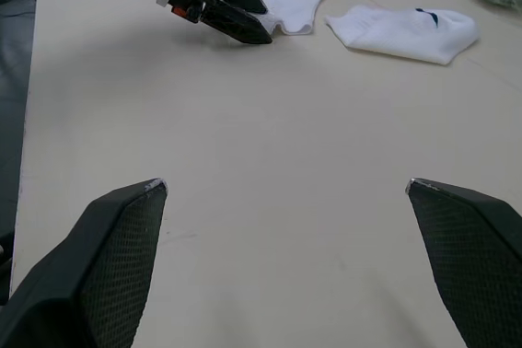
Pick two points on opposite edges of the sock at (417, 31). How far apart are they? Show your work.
Real size ≈ 13.8 cm
Edge pixels: (337, 17), (472, 42)
Size in the image = √((472 - 337)² + (42 - 17)²) = 137 px
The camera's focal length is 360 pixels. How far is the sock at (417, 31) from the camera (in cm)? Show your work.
Depth = focal length × real size / size in the image = 360 × 13.8 / 137 = 36.3 cm
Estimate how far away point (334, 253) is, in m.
0.192
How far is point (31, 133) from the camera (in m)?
0.280
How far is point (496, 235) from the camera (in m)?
0.068
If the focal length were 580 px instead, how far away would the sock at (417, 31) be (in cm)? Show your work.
Depth = focal length × real size / size in the image = 580 × 13.8 / 137 = 58.4 cm
